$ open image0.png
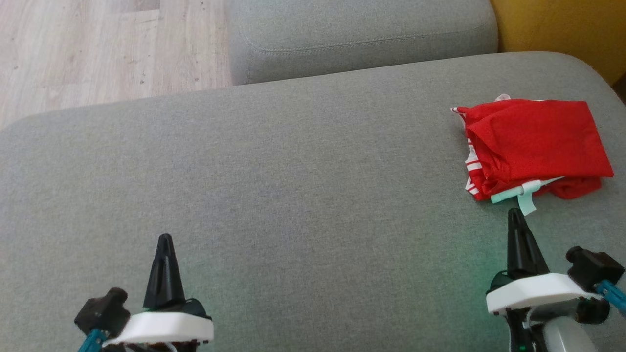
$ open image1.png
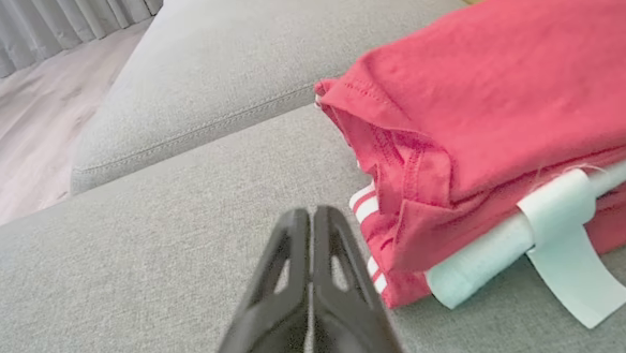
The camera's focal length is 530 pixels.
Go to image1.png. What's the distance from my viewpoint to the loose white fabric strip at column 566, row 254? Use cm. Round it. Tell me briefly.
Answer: 19 centimeters, roughly.
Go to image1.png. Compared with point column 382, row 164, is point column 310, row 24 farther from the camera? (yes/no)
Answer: Yes
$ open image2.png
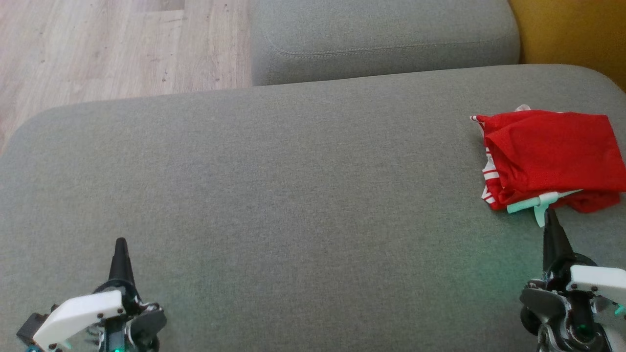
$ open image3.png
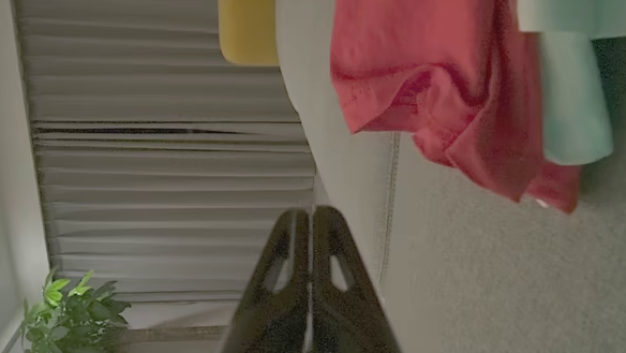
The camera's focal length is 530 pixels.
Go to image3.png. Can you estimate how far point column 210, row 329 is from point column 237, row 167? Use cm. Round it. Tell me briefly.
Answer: About 117 centimeters.
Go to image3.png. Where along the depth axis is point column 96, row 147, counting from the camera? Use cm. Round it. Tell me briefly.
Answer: It's 378 centimeters away.
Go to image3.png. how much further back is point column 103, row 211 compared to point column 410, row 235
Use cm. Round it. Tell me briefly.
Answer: Just about 359 centimeters.
